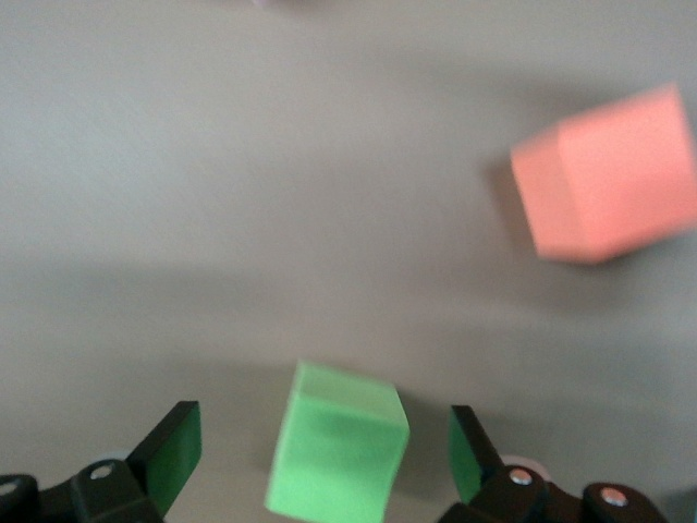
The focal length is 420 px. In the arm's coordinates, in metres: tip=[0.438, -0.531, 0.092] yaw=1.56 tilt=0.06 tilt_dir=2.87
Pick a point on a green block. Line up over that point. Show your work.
Green block: pixel (344, 430)
Spot straight below the gripper: (333, 361)
Gap right in the picture ≈ 0.006 m
Gap up in the picture ≈ -0.018 m
Picture right, in the arm's axes = (cos(yaw), sin(yaw)) = (cos(1.56), sin(1.56)) = (0.011, 1.000)
Picture up, in the arm's axes = (-sin(yaw), cos(yaw)) = (-1.000, 0.011)
Move = gap right × picture right + gap up × picture up = 0.006 × (0.011, 1.000) + (-0.018) × (-1.000, 0.011) = (0.018, 0.006) m
New position = tip + move = (0.438, -0.531) + (0.018, 0.006) = (0.456, -0.525) m
Distance to move = √(0.018² + 0.006²) = 0.019 m
Lined up to begin with (within 0.02 m)? 0.019 < 0.02, so yes
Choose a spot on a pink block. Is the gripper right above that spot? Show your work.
Pink block: pixel (606, 180)
Spot straight below the gripper: (333, 361)
Gap right in the picture ≈ 0.131 m
Gap up in the picture ≈ 0.098 m
Picture right, in the arm's axes = (cos(yaw), sin(yaw)) = (cos(1.56), sin(1.56)) = (0.011, 1.000)
Picture up, in the arm's axes = (-sin(yaw), cos(yaw)) = (-1.000, 0.011)
Move = gap right × picture right + gap up × picture up = 0.131 × (0.011, 1.000) + 0.098 × (-1.000, 0.011) = (-0.097, 0.132) m
New position = tip + move = (0.438, -0.531) + (-0.097, 0.132) = (0.341, -0.399) m
Distance to move = √((-0.097)² + 0.132²) = 0.164 m
Lined up (within 0.02 m)? 0.164 ≥ 0.02, so no
